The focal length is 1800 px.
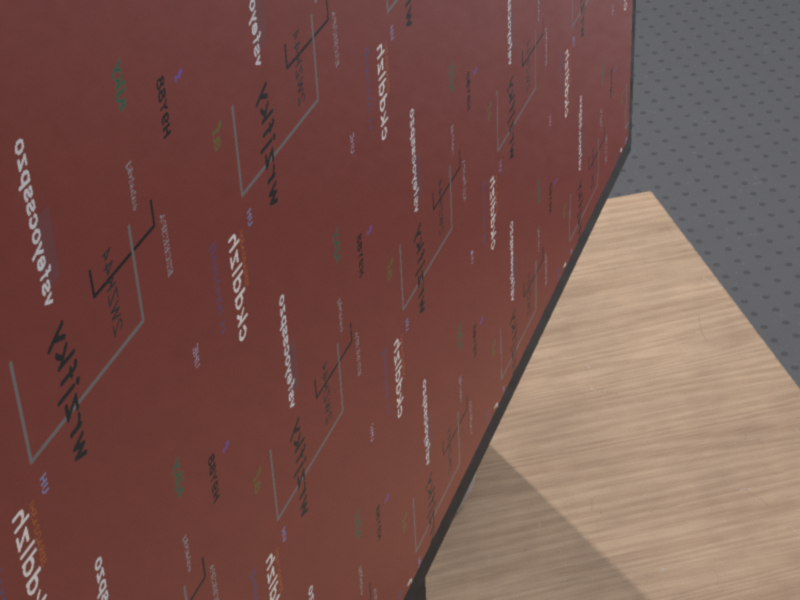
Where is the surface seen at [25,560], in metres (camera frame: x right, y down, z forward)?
(-0.070, 0.049, 0.336)

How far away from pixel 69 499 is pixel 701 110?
2750mm

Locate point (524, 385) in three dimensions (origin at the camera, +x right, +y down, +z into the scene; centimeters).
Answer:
(6.5, 4.5, 94.0)

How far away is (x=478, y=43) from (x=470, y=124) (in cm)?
2.6

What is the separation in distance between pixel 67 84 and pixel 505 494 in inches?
22.61

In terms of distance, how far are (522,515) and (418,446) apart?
0.957ft

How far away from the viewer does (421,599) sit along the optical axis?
0.647 metres

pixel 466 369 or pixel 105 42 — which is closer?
pixel 105 42

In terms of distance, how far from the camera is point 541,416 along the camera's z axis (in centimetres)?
91.9

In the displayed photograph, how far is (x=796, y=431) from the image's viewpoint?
90.0 cm

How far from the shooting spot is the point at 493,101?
59.7 centimetres

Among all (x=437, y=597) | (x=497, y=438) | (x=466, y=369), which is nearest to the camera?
(x=466, y=369)

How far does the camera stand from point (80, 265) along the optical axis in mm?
338

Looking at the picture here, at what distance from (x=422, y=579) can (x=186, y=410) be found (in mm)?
230

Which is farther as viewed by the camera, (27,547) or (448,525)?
(448,525)

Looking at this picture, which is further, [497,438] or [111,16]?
[497,438]

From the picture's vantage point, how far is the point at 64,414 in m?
0.341

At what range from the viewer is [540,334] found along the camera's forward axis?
720 mm

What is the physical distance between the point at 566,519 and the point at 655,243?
0.246m

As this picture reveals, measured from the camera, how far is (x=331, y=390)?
486 millimetres

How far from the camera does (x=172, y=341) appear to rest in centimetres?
38.3

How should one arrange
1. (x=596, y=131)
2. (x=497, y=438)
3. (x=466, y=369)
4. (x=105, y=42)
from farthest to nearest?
(x=497, y=438)
(x=596, y=131)
(x=466, y=369)
(x=105, y=42)

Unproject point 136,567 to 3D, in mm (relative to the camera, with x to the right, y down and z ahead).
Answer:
(-56, 57, 384)
